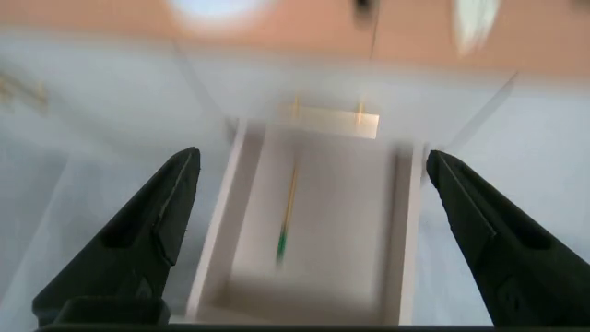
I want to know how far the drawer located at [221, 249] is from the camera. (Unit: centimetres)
59.0

